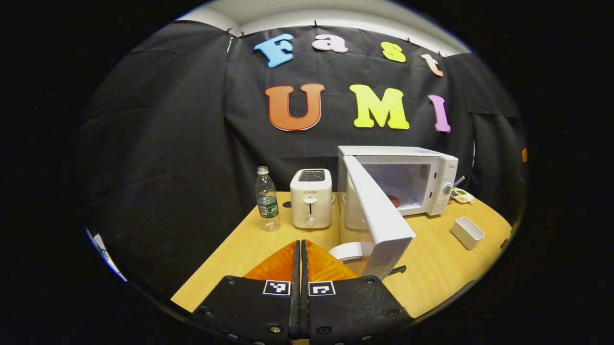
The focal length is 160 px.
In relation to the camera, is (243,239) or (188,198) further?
(188,198)

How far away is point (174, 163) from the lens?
0.477m

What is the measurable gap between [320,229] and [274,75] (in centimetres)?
86.3

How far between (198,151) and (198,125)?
0.464 ft

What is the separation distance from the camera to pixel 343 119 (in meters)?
0.716

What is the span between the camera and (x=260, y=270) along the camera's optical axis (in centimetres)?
8.4

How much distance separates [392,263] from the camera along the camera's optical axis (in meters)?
0.095

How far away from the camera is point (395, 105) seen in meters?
0.675

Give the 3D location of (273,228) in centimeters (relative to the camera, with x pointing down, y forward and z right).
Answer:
(18.1, 42.6, -9.6)

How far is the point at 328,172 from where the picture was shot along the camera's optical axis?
0.521m

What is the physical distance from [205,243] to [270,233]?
506 mm

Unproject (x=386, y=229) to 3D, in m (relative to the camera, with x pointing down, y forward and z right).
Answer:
(0.045, 0.096, 0.060)

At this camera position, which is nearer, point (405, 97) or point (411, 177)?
point (411, 177)

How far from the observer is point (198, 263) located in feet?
1.774

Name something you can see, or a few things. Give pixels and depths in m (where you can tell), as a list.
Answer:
- bottle [268,198]: 0.404 m
- door [376,216]: 0.115 m
- table [431,268]
- toaster [311,198]: 0.401 m

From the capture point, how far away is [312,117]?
2.345 feet

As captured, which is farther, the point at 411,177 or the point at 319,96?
the point at 319,96

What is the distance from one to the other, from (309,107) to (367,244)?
2.457 ft
